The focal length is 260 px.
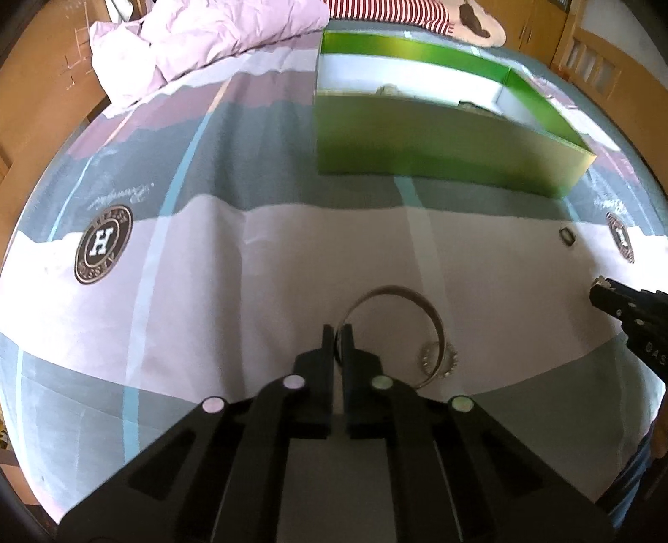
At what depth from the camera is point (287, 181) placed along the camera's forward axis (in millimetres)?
190

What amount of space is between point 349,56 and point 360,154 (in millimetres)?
201

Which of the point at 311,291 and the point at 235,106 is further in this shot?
the point at 235,106

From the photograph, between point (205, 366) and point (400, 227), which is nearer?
point (205, 366)

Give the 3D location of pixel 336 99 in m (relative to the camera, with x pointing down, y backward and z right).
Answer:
(-0.106, -0.135, 0.002)

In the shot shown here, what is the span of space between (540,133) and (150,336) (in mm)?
323

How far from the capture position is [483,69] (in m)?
0.237

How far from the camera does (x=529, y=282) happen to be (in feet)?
0.521

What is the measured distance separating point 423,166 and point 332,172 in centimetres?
7.4

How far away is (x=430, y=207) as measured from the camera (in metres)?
0.185

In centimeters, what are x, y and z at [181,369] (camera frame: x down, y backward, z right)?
(5.9, -12.8, -9.1)

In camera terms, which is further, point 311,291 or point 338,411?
point 311,291

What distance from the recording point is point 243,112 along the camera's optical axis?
0.788 ft

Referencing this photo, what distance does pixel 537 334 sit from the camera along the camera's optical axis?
0.461 feet

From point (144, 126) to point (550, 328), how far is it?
0.502 m

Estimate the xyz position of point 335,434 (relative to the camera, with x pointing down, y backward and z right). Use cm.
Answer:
(8.5, -11.7, 0.1)

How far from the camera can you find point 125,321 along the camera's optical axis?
138mm

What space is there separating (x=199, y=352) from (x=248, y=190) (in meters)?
0.122

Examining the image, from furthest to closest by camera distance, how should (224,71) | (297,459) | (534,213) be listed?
(224,71) → (534,213) → (297,459)

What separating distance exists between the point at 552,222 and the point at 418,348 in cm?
19.7

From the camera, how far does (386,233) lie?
173mm

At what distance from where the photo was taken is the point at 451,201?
189mm

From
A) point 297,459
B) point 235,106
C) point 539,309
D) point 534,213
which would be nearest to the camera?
point 297,459
